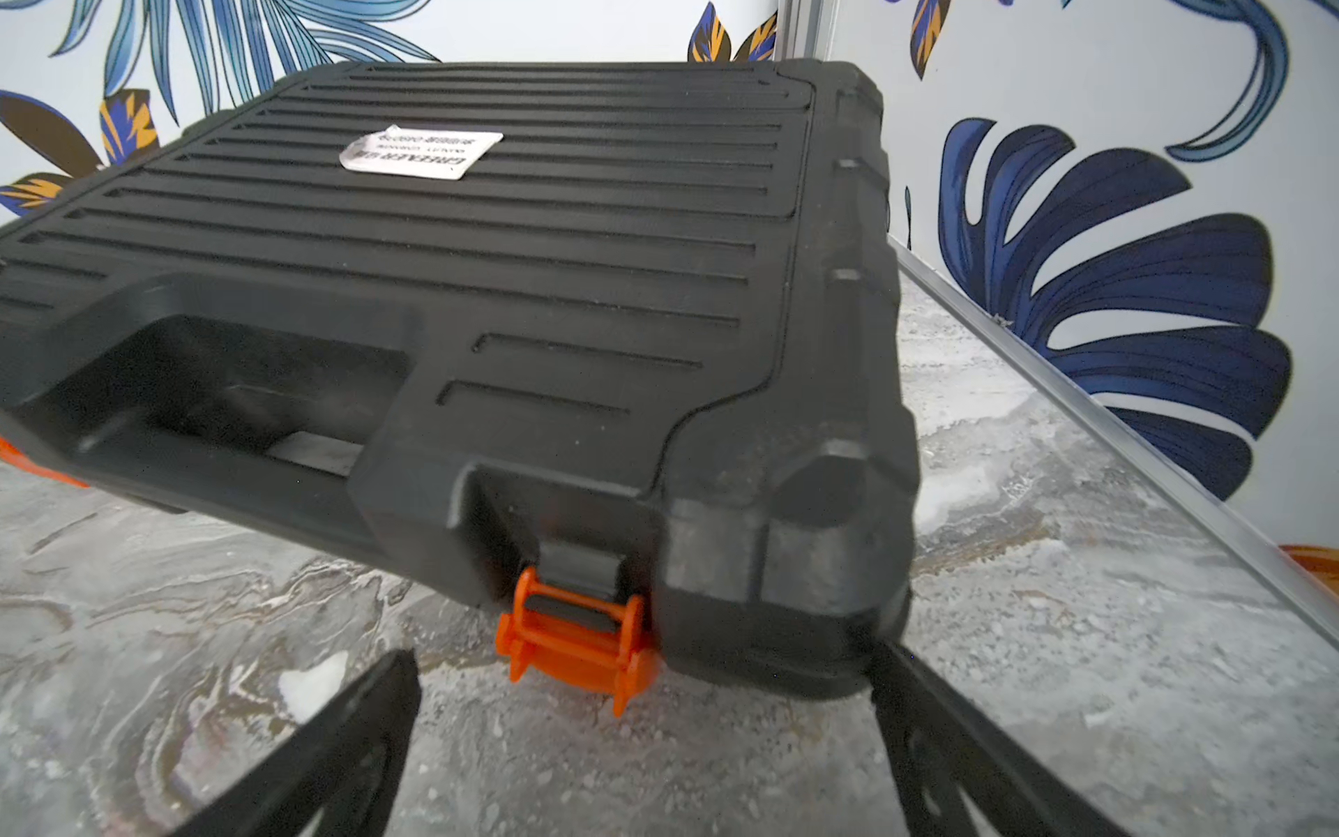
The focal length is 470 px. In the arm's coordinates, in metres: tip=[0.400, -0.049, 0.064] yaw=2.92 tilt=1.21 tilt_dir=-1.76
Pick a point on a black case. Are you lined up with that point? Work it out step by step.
Black case: at (588, 335)
Where the gripper would land, going straight down: (665, 738)
Error right in the image ≈ -0.016 m
Error up in the image ≈ 0.069 m
Image right, in the arm's axes = (cos(yaw), sin(yaw)) = (cos(2.92), sin(2.92)) = (-0.976, 0.220)
Image up, in the arm's axes = (-sin(yaw), cos(yaw)) = (-0.220, -0.976)
Move = error right × image right + error up × image up = -0.016 × (-0.976, 0.220) + 0.069 × (-0.220, -0.976) = (0.000, -0.071) m
Goal = tip + move = (0.400, -0.049) + (0.000, -0.071) = (0.400, -0.120) m
Length of the move = √(0.000² + (-0.071)²) = 0.071 m
Lined up (within 0.02 m)? 0.071 ≥ 0.02, so no
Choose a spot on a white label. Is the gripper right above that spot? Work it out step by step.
White label: at (439, 155)
Where the gripper would land, going straight down: (665, 738)
Error right in the image ≈ -0.094 m
Error up in the image ≈ 0.189 m
Image right, in the arm's axes = (cos(yaw), sin(yaw)) = (cos(2.92), sin(2.92)) = (-0.976, 0.220)
Image up, in the arm's axes = (-sin(yaw), cos(yaw)) = (-0.220, -0.976)
Move = error right × image right + error up × image up = -0.094 × (-0.976, 0.220) + 0.189 × (-0.220, -0.976) = (0.050, -0.205) m
Goal = tip + move = (0.400, -0.049) + (0.050, -0.205) = (0.450, -0.254) m
Length of the move = √(0.050² + (-0.205)²) = 0.211 m
Lined up (within 0.02 m)? 0.211 ≥ 0.02, so no
